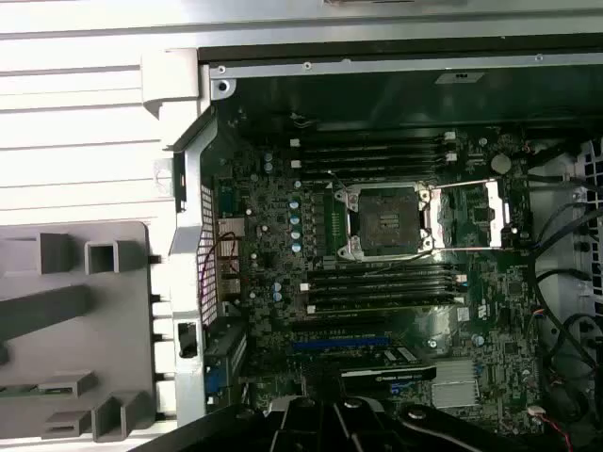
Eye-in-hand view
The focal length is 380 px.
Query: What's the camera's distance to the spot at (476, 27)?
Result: 15.5 inches
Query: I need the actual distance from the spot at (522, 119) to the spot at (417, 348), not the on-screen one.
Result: 9.6 inches
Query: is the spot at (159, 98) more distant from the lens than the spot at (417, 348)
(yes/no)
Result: no
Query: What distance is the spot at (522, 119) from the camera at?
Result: 14.1 inches
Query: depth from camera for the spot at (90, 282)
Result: 14.6 inches
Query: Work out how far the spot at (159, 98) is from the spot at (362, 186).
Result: 8.2 inches
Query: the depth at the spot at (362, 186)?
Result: 14.3 inches
